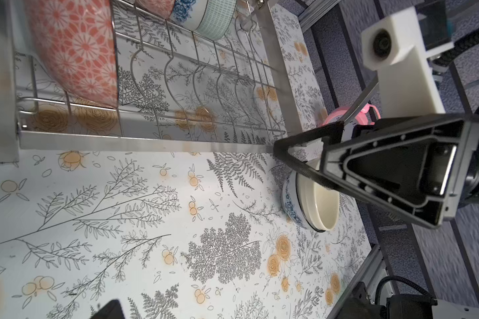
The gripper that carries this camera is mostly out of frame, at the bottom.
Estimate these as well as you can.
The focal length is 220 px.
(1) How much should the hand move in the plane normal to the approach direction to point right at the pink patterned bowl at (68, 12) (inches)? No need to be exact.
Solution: 4 inches left / 4 inches up
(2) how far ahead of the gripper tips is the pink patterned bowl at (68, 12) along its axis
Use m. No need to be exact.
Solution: about 0.09 metres
